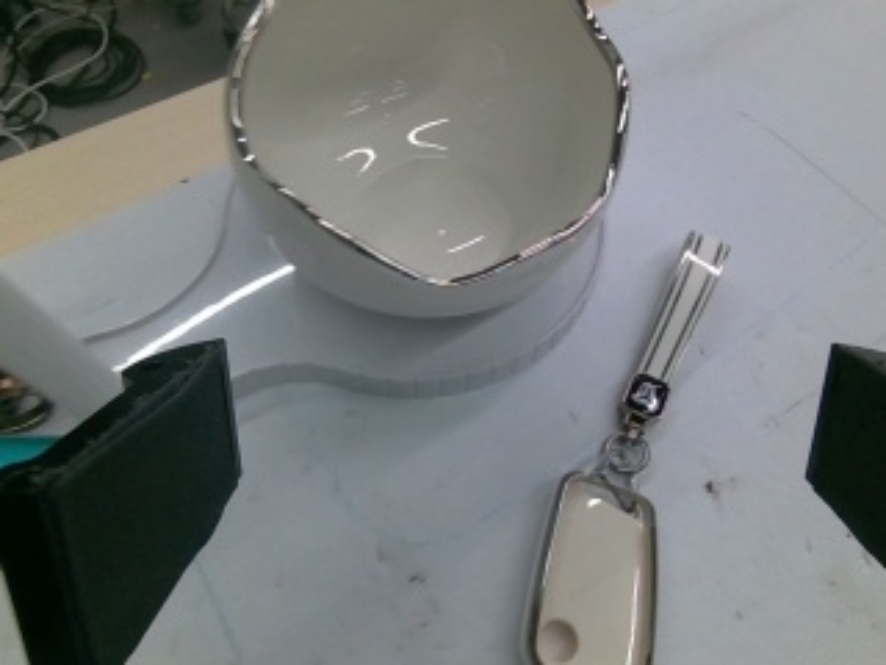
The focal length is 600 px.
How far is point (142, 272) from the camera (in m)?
0.250
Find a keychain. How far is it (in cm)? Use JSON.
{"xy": [593, 591], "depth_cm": 19.4}
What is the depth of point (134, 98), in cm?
120.9
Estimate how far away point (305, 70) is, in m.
0.209
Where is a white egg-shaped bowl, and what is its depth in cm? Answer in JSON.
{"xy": [427, 114], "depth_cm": 25.3}
